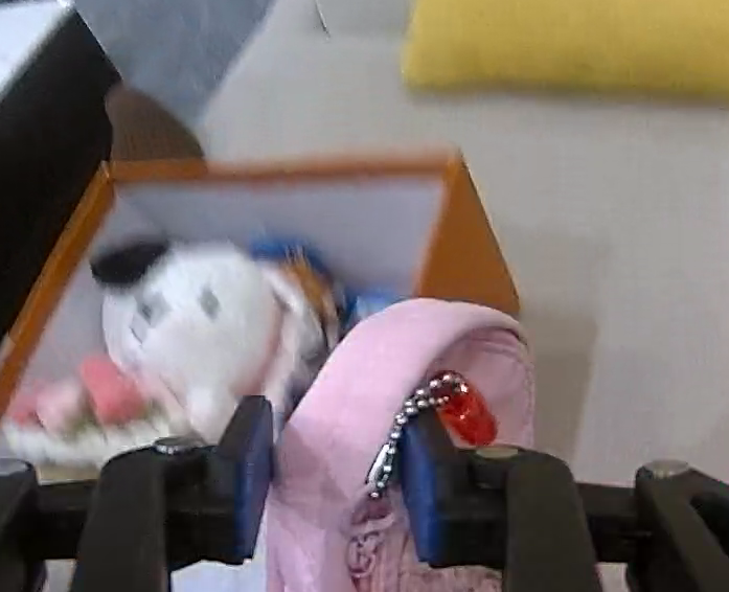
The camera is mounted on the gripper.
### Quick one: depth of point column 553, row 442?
37 cm from the camera.

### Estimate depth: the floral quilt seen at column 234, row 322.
I'd need a view that shows the floral quilt, and this one doesn't.

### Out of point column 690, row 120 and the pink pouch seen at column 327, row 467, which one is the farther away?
Point column 690, row 120 is further.

